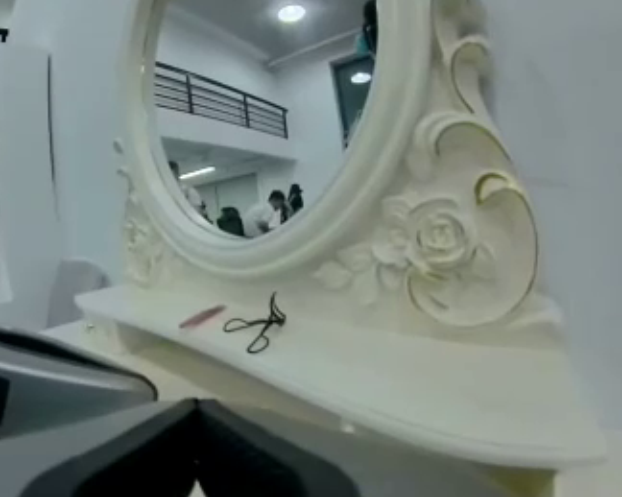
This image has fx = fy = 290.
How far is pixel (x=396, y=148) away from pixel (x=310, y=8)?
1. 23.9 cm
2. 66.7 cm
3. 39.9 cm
1.
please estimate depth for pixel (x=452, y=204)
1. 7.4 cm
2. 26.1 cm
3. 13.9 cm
2.
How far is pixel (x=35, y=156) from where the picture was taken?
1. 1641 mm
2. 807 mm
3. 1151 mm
2.
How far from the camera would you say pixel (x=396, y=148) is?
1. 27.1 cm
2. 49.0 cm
1.
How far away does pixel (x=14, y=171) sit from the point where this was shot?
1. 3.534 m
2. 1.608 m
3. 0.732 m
3.
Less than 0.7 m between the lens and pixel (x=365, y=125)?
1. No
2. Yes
2.
